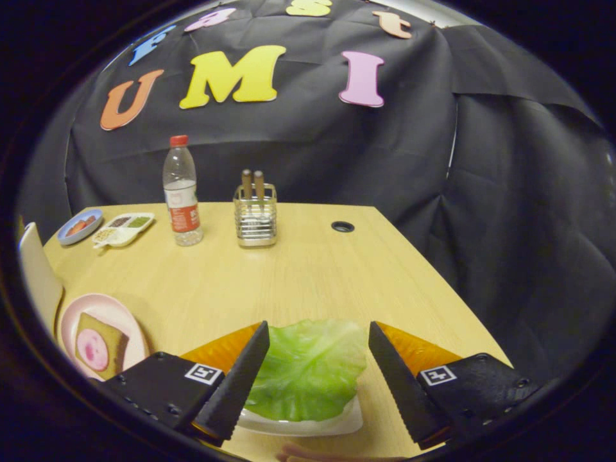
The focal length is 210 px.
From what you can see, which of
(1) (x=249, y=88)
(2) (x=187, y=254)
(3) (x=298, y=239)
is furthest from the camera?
(1) (x=249, y=88)

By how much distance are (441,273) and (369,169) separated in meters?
0.584

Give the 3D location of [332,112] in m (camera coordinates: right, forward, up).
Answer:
(0.072, 0.605, 0.475)

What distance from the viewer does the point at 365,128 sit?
2.115ft

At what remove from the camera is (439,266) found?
2.436 ft

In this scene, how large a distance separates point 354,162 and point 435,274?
21.49 inches

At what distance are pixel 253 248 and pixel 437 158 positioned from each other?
30.70 inches

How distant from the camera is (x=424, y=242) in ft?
2.739

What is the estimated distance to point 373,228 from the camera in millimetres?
521

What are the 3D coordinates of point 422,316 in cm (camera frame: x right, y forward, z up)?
(16.5, 24.5, -14.4)

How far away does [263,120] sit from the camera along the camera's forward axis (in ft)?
1.950

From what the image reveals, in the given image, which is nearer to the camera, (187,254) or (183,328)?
(183,328)

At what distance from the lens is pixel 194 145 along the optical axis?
0.583 metres

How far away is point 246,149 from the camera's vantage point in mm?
635

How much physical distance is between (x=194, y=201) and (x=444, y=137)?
0.888m

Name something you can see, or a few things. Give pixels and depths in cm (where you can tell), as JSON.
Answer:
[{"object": "table", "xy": [309, 282], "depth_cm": 31.9}, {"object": "pink plate", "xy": [79, 309]}, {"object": "wire holder", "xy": [256, 216]}, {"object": "divided dish", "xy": [123, 229]}, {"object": "water bottle", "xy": [181, 191]}, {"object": "white tray", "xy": [322, 425]}]

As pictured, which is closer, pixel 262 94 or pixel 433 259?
pixel 262 94

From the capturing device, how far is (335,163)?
70.8cm
